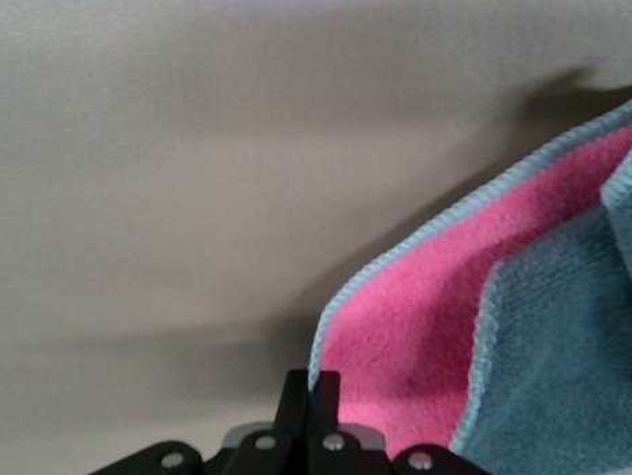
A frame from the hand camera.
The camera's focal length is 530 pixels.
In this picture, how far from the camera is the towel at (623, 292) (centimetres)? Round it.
15 cm
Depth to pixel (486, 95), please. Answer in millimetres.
140 mm
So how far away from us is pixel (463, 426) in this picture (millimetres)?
155 mm
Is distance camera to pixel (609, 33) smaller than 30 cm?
yes
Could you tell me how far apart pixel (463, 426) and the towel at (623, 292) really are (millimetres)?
60 mm
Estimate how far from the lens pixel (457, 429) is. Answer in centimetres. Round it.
16 cm
